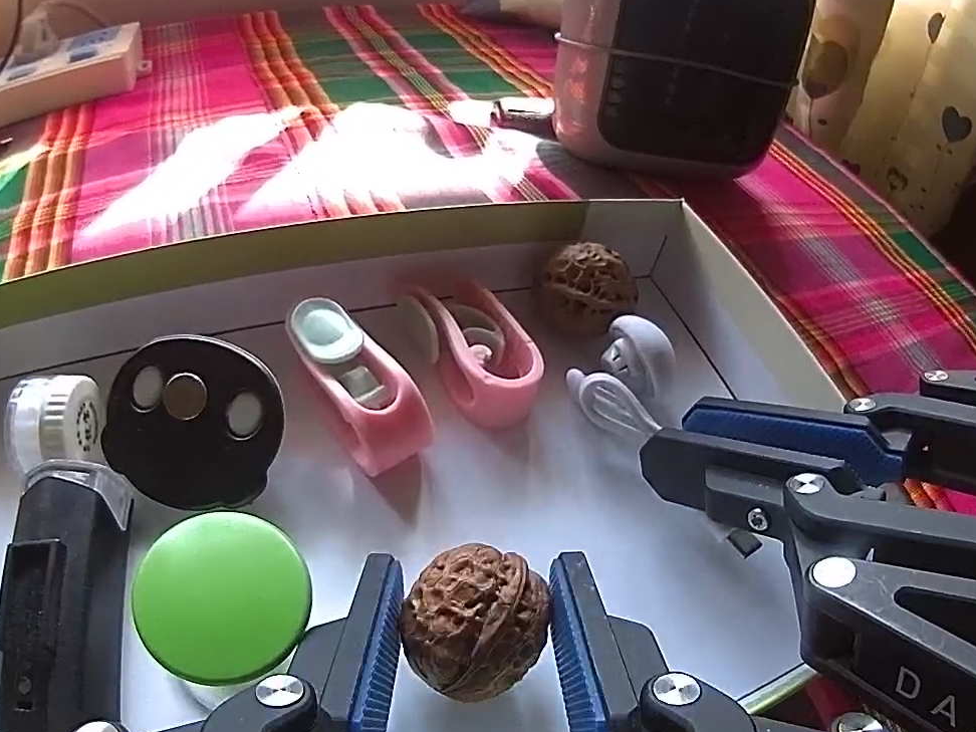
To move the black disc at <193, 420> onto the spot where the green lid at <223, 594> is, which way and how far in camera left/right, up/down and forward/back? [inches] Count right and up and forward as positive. 0.9, -1.2, -1.4
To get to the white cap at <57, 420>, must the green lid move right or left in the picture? left
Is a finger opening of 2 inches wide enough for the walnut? yes
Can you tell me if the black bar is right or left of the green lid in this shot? left
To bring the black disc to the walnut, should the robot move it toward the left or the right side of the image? right
